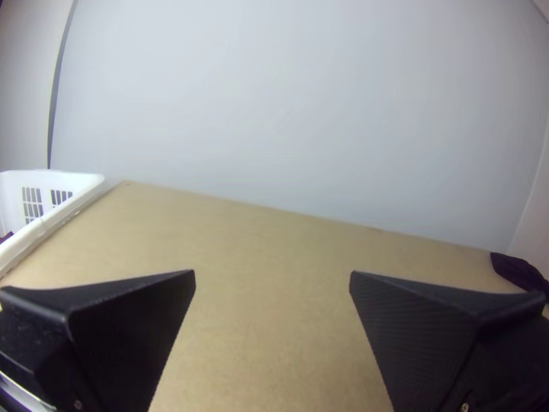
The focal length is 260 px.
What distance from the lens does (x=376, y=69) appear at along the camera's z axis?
593 millimetres

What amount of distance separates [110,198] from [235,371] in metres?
0.39

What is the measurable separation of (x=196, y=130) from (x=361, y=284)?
617mm

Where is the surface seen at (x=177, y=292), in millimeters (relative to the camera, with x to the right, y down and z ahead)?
(-36, 32, 89)

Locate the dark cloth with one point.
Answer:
(526, 278)

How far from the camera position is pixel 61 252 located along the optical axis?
0.25m

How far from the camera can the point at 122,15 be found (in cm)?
49.4

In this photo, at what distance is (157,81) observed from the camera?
1.886ft

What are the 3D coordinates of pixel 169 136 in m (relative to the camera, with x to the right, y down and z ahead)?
(-0.270, -0.181, 0.625)

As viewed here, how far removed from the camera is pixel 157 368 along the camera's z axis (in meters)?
0.07

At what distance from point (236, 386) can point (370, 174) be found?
63.8 cm

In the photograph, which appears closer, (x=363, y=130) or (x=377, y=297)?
(x=377, y=297)

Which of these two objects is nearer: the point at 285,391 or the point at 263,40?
the point at 285,391

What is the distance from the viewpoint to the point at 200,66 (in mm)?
572

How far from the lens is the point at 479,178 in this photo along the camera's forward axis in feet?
2.36

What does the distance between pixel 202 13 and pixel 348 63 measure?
0.40m

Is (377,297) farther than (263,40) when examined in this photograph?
No

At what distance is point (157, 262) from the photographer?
0.30m
